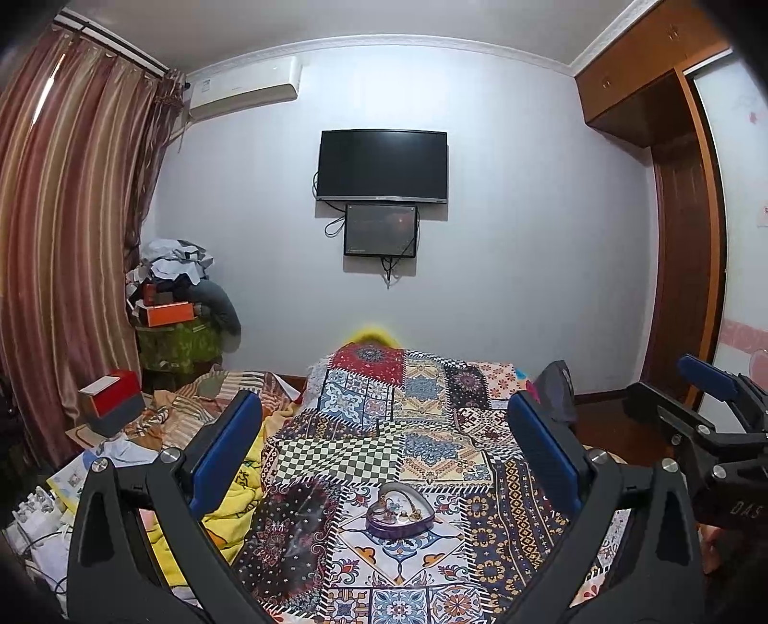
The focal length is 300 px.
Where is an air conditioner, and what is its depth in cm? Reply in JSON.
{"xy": [243, 94], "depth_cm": 138.7}
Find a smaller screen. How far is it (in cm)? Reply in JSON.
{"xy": [380, 231], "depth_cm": 157.0}
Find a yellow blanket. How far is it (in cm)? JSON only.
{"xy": [233, 499], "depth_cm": 43.2}
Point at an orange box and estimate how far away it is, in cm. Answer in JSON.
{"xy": [171, 313], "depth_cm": 128.0}
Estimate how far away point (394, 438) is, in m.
0.58
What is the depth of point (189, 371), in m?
1.35
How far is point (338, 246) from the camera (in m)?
1.67
